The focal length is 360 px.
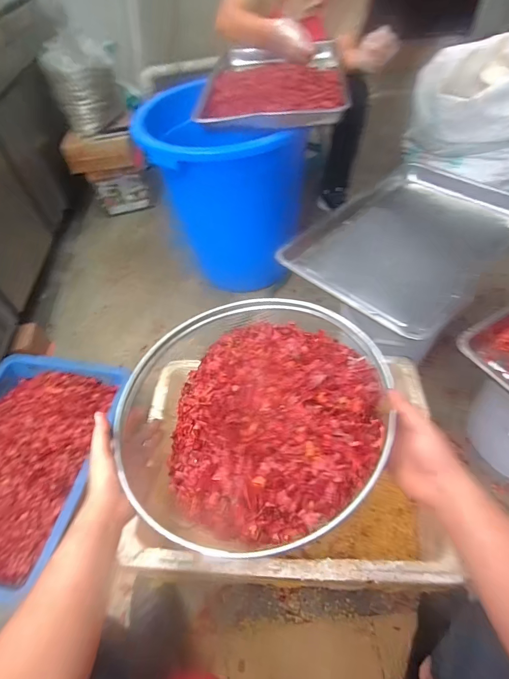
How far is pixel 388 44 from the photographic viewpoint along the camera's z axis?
40.12 inches

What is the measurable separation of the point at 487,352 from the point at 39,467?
0.996 meters

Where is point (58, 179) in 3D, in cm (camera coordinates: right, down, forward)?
(-84.4, -68.8, 154.9)

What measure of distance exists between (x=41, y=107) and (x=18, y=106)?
126 mm

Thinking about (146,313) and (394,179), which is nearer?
(394,179)

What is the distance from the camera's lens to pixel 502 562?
1.138 feet

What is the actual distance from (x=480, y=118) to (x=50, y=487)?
1695 millimetres

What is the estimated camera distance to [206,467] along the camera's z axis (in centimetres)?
49.8

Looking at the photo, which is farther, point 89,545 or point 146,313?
point 146,313

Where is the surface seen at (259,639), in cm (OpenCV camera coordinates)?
(1.1, 64.1, 76.9)

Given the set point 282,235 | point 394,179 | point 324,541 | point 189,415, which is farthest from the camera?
point 282,235

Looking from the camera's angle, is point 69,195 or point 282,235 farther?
point 69,195

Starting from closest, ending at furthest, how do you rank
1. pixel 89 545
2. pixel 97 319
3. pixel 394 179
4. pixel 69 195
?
pixel 89 545, pixel 394 179, pixel 97 319, pixel 69 195

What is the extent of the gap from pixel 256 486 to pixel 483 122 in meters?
1.430

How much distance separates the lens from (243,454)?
0.478m

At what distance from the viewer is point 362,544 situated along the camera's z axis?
71.2 cm

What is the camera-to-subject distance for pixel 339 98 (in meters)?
0.920

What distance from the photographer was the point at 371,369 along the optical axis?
52.9 centimetres

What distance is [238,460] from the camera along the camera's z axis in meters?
0.475

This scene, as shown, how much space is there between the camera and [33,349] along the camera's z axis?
4.018 feet

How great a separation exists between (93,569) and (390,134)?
7.959ft

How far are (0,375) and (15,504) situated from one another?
0.408m

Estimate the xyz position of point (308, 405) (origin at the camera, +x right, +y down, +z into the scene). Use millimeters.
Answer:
(77, 94, 515)
